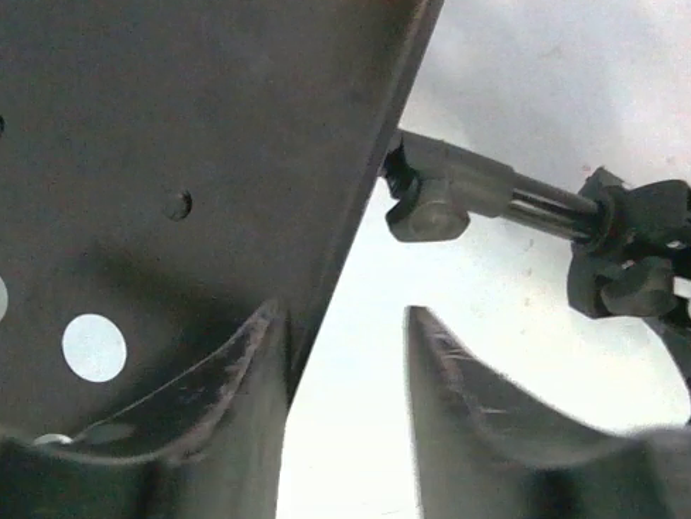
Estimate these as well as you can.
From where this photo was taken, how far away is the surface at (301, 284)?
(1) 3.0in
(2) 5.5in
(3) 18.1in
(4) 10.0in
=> 2
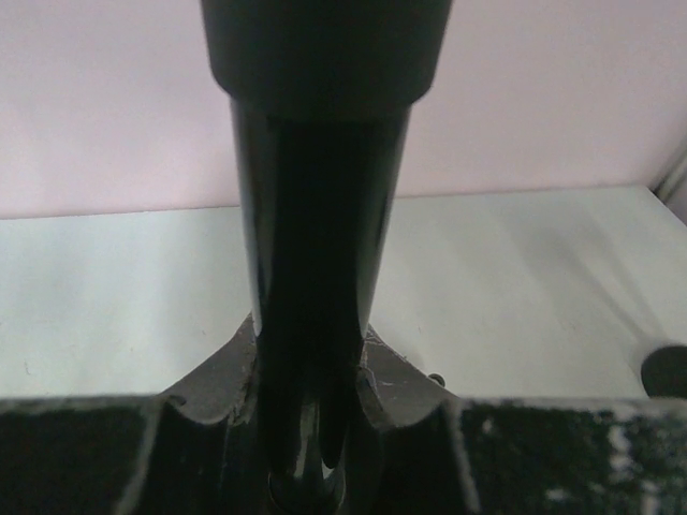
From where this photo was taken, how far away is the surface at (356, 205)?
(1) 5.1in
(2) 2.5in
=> 2
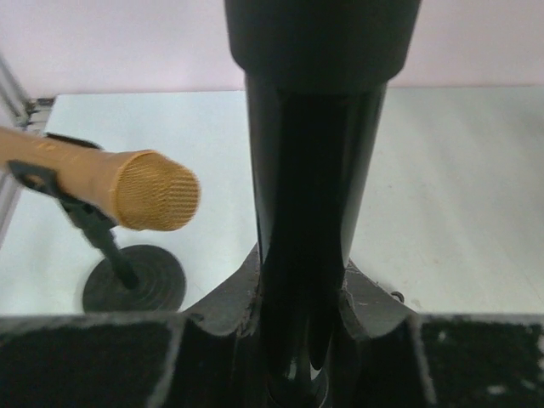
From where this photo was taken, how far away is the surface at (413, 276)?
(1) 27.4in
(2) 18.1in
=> 2
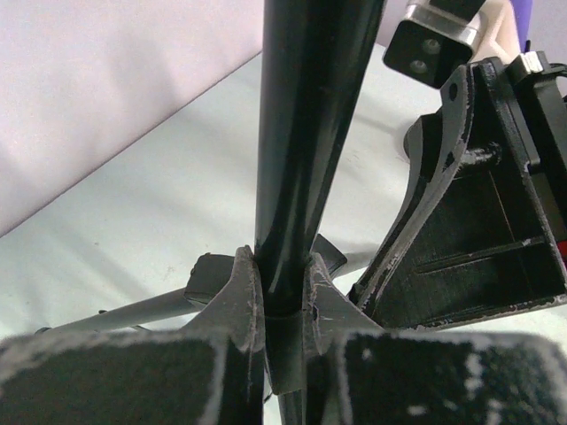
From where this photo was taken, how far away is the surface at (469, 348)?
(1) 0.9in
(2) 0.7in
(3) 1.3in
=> 3
